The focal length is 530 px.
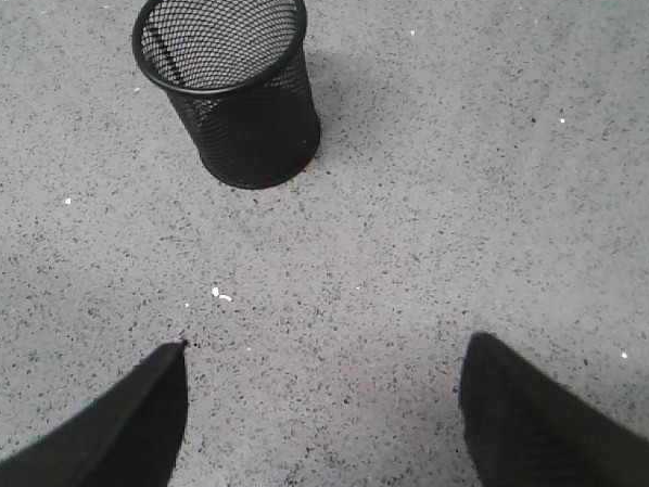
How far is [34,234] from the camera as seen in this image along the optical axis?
342 millimetres

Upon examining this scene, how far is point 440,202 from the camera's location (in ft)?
1.04

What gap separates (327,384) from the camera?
0.923ft

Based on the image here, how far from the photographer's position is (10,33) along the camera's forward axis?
16.72 inches

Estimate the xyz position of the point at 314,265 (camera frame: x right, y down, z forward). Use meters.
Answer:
(-0.006, 0.013, 0.310)

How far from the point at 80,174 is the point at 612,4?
14.98 inches

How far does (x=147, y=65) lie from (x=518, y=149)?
0.22 metres

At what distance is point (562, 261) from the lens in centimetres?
29.4

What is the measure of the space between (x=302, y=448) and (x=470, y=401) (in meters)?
0.18

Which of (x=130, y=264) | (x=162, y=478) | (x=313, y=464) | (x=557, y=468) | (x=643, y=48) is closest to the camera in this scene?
(x=557, y=468)

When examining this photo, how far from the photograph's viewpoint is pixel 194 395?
0.29 m

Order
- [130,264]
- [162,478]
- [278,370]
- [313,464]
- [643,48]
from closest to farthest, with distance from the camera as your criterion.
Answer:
[162,478] < [313,464] < [278,370] < [130,264] < [643,48]

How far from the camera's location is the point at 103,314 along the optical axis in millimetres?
313

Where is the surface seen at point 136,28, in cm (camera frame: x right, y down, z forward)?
(-9.6, -11.0, 27.2)

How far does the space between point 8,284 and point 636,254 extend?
36.5 centimetres

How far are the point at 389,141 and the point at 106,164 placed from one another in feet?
0.62

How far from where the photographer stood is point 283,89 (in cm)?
27.2

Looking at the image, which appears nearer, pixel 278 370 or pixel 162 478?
pixel 162 478

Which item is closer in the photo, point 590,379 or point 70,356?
point 590,379

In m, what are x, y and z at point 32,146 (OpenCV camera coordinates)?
(-0.203, -0.067, 0.372)

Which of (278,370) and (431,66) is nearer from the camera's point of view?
(278,370)

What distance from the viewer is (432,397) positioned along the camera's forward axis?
27.2cm

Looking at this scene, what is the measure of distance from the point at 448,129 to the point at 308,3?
0.15 m
